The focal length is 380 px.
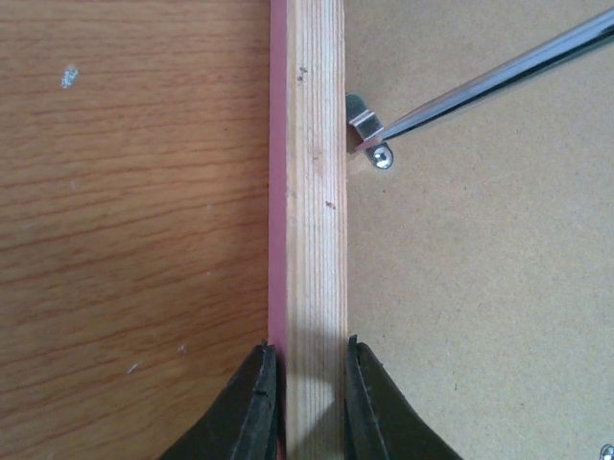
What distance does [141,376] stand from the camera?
0.093 meters

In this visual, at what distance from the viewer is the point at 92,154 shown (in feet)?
0.306

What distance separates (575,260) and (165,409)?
0.138 metres

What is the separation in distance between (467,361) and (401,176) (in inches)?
2.36

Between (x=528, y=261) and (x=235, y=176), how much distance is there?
9.8cm

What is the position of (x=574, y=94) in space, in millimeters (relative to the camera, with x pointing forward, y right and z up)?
(135, 98, 50)

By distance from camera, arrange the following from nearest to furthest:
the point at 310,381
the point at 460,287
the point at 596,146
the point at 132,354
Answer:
the point at 310,381, the point at 132,354, the point at 460,287, the point at 596,146

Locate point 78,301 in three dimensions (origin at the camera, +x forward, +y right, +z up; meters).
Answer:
(0.090, -0.055, -0.017)

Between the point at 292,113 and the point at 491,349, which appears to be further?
the point at 491,349

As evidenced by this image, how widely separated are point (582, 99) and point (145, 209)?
15.4cm

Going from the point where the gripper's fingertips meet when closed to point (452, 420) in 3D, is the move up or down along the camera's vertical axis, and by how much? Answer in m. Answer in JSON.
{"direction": "down", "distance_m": 0.021}

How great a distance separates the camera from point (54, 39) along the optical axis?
0.303 ft

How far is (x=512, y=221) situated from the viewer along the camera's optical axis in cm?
12.2

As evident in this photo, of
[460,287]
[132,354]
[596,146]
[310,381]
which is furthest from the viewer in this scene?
[596,146]

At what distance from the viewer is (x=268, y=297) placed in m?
0.102

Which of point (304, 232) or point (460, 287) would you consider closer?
point (304, 232)

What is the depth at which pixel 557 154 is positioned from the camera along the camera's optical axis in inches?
5.11

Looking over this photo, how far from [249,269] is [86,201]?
0.044 m

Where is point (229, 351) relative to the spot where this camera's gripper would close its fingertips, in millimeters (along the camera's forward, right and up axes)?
(5, -21, 3)

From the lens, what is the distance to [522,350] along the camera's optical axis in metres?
0.119

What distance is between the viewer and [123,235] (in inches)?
3.70

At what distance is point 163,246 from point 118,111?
1.44 inches

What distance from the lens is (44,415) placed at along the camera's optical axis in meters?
0.086

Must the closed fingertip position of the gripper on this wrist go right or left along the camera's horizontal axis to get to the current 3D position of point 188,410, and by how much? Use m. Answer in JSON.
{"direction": "left", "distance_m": 0.031}

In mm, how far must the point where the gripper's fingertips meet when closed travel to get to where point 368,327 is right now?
21

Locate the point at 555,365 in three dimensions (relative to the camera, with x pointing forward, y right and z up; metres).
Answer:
(0.122, 0.083, -0.044)

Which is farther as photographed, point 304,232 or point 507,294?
point 507,294
